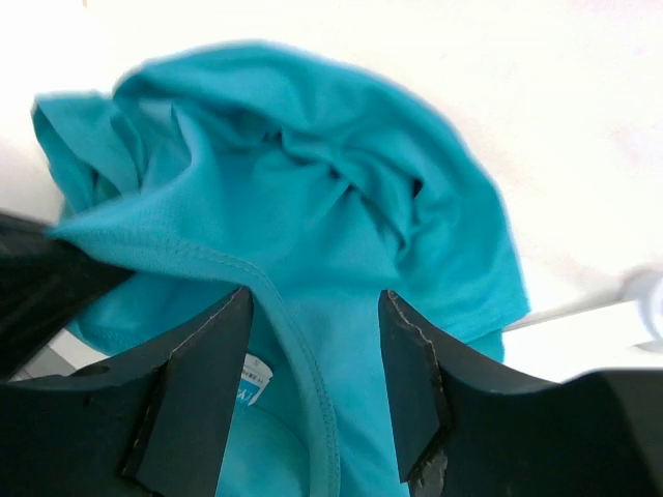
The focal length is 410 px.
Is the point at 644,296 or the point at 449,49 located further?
the point at 449,49

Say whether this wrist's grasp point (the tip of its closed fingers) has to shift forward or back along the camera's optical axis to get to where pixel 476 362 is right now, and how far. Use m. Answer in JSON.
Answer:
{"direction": "back", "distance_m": 0.068}

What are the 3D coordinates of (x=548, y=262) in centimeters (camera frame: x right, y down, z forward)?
(16.4, 0.6, 30.6)

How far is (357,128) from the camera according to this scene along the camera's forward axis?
266mm

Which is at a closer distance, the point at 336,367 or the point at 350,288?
the point at 336,367

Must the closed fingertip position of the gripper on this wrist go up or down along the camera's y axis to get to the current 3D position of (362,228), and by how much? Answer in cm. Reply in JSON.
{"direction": "up", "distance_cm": 3.4}

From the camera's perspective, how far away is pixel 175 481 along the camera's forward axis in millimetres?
83

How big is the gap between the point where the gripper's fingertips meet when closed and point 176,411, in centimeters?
7.5

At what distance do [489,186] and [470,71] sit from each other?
0.347ft

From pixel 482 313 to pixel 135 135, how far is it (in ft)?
0.836

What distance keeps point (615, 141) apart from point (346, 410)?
0.295 m

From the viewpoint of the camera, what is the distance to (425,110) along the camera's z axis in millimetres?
268

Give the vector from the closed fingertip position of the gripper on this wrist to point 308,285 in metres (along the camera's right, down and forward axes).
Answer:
(-0.008, 0.002, 0.098)

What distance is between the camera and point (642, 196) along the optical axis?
1.028 feet

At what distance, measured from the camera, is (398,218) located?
27.0cm

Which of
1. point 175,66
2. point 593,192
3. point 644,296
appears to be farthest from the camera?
point 593,192

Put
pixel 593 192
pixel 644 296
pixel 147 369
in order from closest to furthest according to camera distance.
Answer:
pixel 147 369
pixel 644 296
pixel 593 192

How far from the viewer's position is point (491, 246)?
0.278m

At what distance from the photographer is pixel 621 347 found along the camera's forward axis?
0.280 meters

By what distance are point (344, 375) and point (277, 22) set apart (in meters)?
0.273

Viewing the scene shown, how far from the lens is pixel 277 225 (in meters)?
0.258

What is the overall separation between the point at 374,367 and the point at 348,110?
0.159 m

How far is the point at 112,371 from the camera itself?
73mm

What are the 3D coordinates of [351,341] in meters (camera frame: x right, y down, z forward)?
(0.011, 0.050, 0.234)

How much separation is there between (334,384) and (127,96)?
220 mm

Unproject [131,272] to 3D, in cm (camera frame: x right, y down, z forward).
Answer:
(-9.8, 0.9, 19.7)
